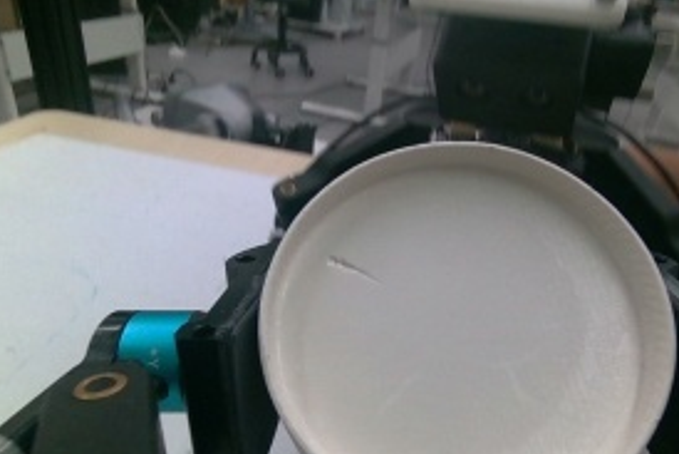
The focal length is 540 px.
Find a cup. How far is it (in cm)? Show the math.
Position in the image: (467, 351)
Edge pixels: (291, 435), (652, 259)
Apparent span = √((652 - 291)² + (435 - 259)²) = 402 px
Actual span ≈ 5.9 cm
Distance from the camera = focal length × actual span / apparent span = 540 × 5.9 / 402 = 7.9 cm
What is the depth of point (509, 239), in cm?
8.6
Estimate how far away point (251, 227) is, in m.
0.42
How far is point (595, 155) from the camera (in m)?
0.17
